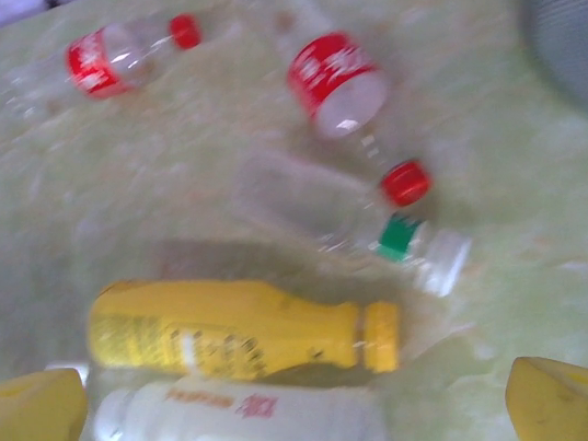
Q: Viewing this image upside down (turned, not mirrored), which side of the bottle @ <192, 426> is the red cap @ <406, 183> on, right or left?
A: left
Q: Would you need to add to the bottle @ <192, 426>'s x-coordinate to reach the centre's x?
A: yes
